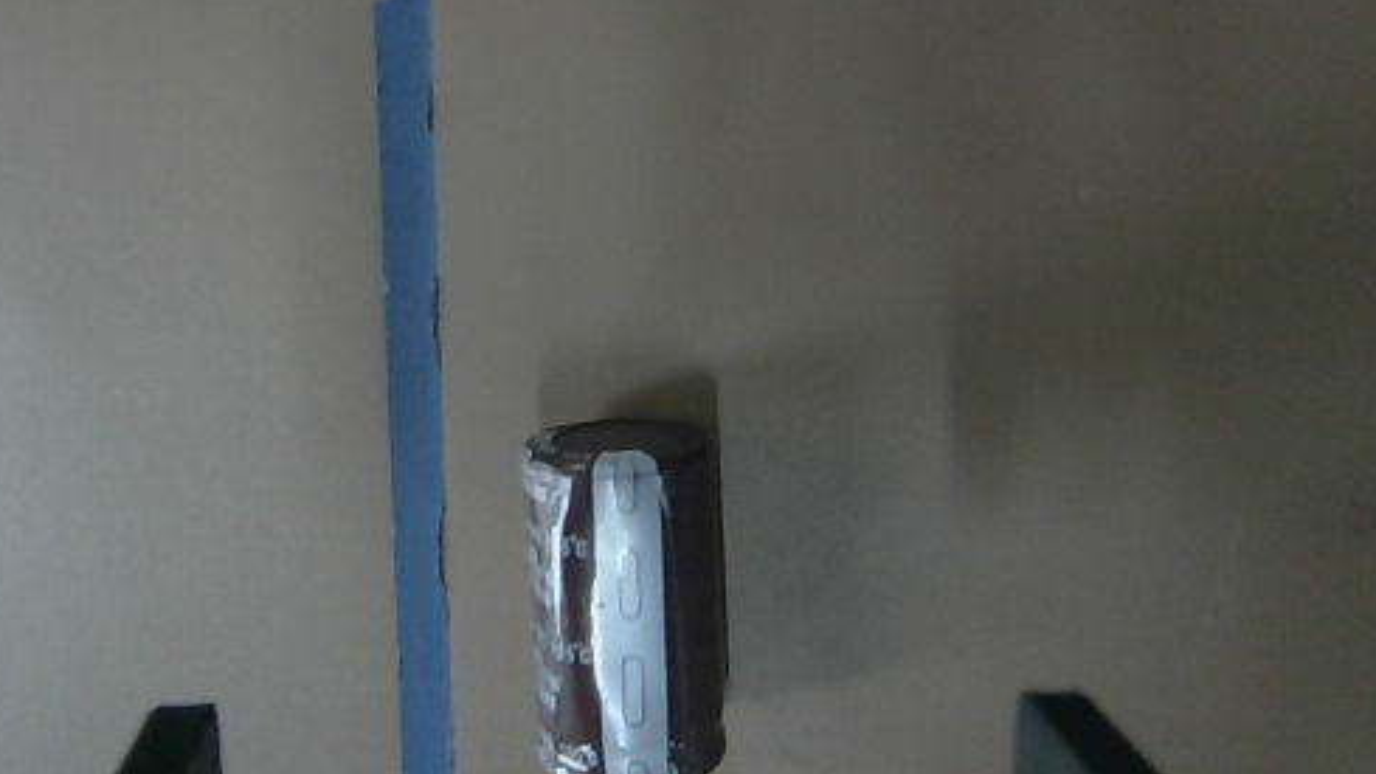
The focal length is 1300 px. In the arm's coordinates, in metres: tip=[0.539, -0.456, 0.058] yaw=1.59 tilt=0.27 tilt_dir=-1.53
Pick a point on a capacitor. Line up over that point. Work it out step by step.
Capacitor: at (631, 612)
Going straight down, the gripper lands at: (650, 630)
Offset right in the image ≈ -0.003 m
Offset up in the image ≈ 0.002 m
Image right, in the arm's axes = (cos(yaw), sin(yaw)) = (cos(1.59), sin(1.59)) = (-0.019, 1.000)
Image up, in the arm's axes = (-sin(yaw), cos(yaw)) = (-1.000, -0.019)
Move = offset right * image right + offset up * image up = -0.003 * (-0.019, 1.000) + 0.002 * (-1.000, -0.019) = (-0.002, -0.003) m
Goal = tip + move = (0.539, -0.456) + (-0.002, -0.003) = (0.537, -0.459) m
Distance to move = sqrt((-0.002)^2 + (-0.003)^2) = 0.004 m
Lined up before the move (within 0.02 m)? 0.004 < 0.02, so yes
